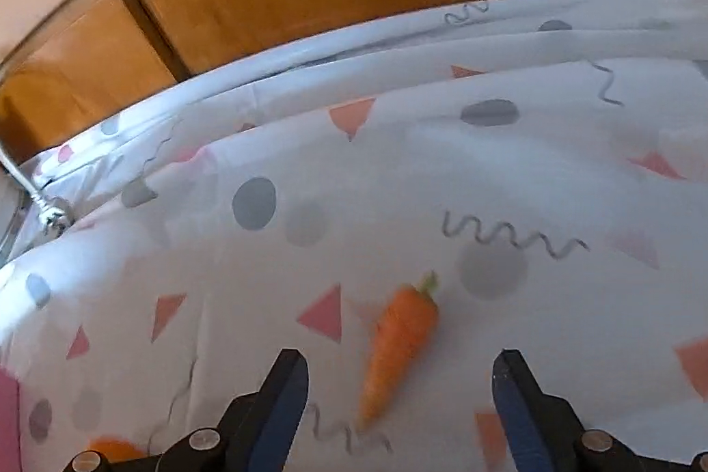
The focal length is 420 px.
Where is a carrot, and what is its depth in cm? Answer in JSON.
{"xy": [406, 325], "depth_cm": 15.9}
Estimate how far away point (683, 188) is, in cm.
15.9
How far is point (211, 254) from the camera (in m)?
0.23
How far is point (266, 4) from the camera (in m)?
0.28
